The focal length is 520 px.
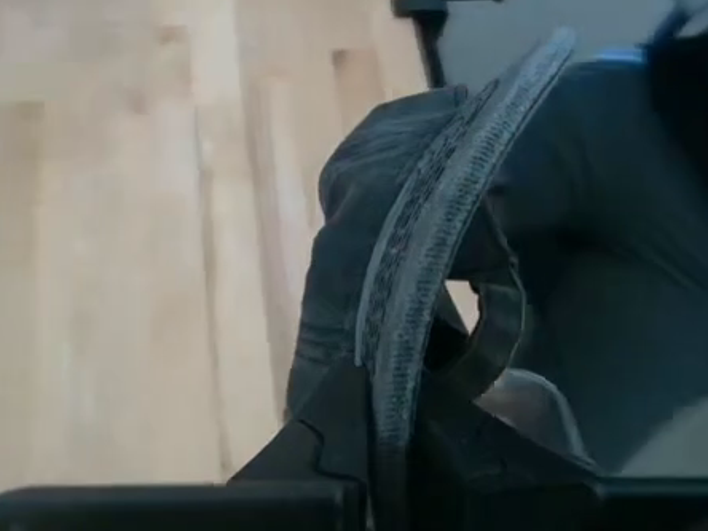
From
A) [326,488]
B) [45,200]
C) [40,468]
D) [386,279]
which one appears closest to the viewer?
[326,488]

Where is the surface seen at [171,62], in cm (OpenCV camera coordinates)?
(-18.3, -20.3, 50.8)

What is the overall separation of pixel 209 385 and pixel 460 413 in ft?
1.200

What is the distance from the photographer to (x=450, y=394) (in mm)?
84

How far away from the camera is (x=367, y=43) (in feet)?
1.803

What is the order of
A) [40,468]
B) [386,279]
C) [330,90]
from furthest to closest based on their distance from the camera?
[330,90]
[40,468]
[386,279]

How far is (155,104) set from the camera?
1.608 ft

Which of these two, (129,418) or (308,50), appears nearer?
(129,418)

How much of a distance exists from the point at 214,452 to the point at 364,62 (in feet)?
1.323

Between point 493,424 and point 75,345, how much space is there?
0.415 m

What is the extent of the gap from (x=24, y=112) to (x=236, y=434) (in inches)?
14.21

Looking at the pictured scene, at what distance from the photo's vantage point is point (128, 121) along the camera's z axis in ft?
1.573

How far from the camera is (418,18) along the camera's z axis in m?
0.571

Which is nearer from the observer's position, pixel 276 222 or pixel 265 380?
pixel 265 380

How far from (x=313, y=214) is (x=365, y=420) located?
407 millimetres

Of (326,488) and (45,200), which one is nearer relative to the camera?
(326,488)

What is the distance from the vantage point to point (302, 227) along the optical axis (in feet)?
1.535

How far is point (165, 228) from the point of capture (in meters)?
0.448

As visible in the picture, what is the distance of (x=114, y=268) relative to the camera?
42.9cm

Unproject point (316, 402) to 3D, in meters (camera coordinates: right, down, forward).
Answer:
(-0.006, 0.021, 0.079)

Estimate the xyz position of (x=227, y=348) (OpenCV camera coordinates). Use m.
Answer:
(-0.105, 0.069, 0.420)

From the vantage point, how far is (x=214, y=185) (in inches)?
18.46

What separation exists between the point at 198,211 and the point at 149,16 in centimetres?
23.1
